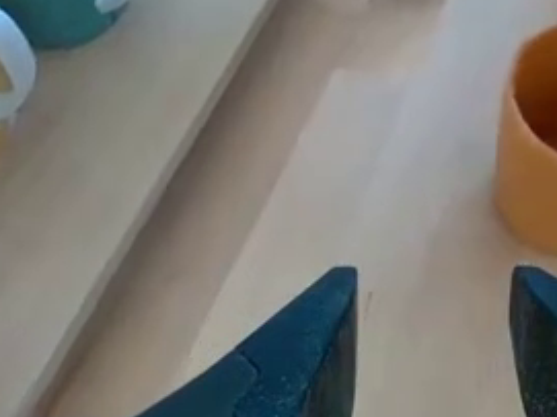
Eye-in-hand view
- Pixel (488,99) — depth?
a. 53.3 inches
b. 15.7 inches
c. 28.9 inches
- b
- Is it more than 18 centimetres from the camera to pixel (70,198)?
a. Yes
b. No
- a
